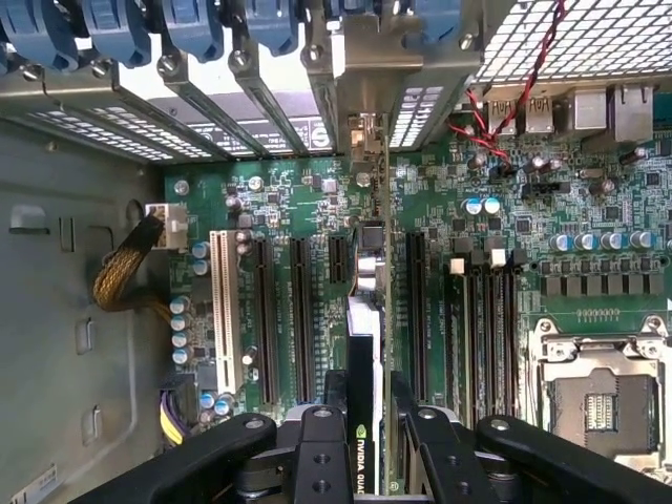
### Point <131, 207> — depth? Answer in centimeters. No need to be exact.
21 centimeters

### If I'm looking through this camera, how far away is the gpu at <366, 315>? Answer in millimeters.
148 millimeters

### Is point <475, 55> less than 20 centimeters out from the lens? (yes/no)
yes

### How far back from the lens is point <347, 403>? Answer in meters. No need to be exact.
0.13 meters

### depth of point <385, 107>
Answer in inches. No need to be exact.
6 inches

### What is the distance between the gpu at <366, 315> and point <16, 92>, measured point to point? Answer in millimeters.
127 millimeters

